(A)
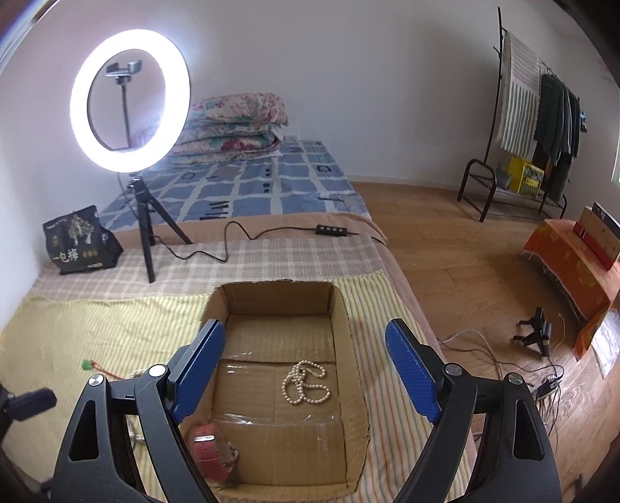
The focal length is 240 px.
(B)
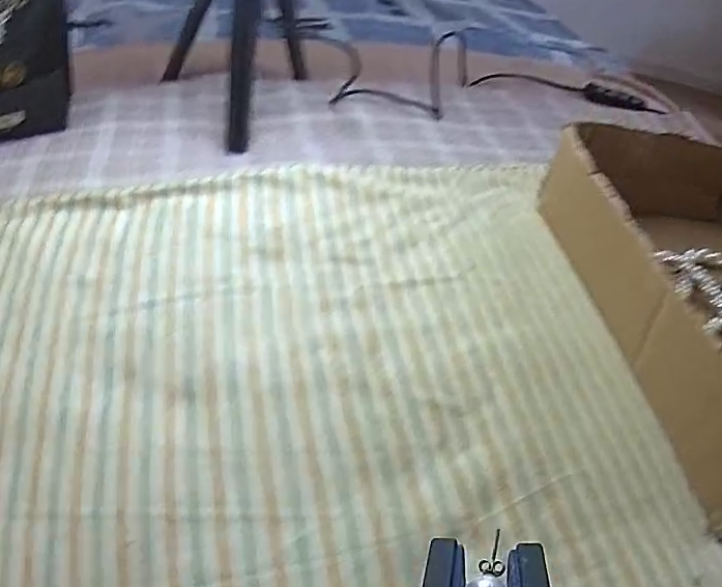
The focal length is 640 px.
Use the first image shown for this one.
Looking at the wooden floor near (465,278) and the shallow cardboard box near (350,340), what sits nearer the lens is the shallow cardboard box.
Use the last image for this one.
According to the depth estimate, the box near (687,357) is 25 cm from the camera.
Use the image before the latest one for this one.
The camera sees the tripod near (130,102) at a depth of 24 cm.
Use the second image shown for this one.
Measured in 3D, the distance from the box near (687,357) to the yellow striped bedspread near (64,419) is 26 cm.
